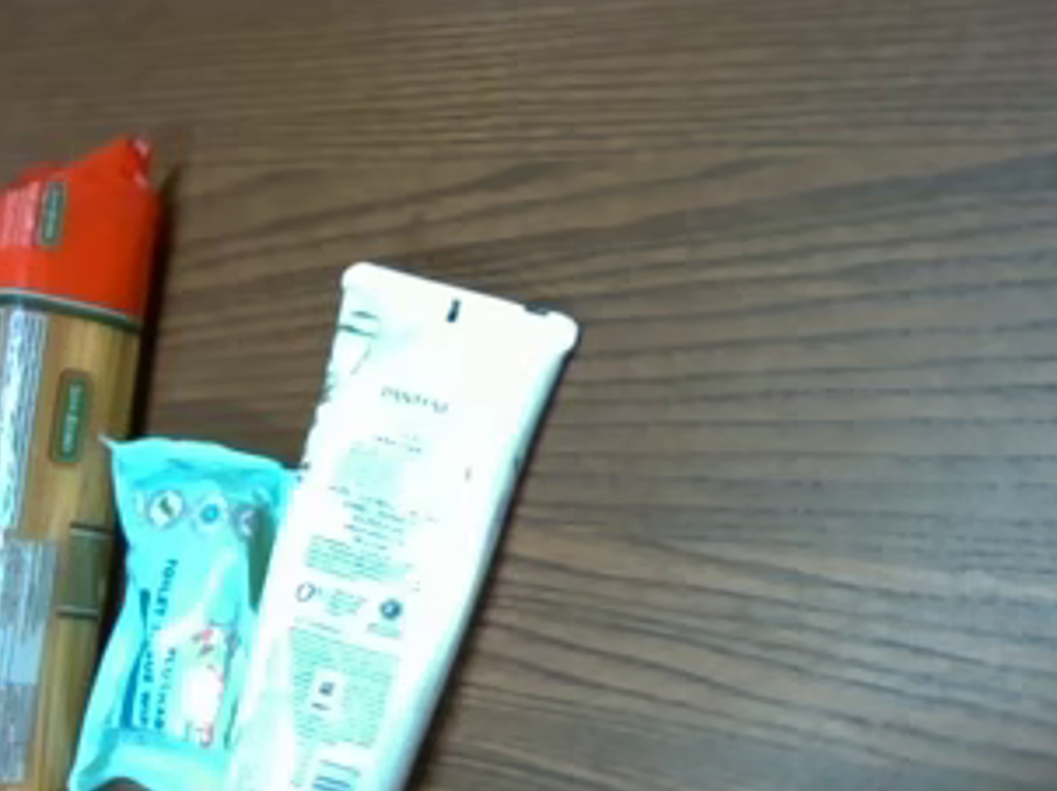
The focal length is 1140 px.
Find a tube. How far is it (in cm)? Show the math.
Location: (446, 362)
Opposite edges: (259, 606), (452, 657)
Apparent span = sqrt((452 - 259)**2 + (657 - 606)**2) = 200 px
Actual span ~ 5.9 cm
Depth = focal length * actual span / apparent span = 1140 * 5.9 / 200 = 33.6 cm
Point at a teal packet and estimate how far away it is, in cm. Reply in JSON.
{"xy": [197, 491], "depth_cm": 37.4}
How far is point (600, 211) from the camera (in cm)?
36.3
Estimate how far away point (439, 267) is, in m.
0.383
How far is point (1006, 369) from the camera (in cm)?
31.0
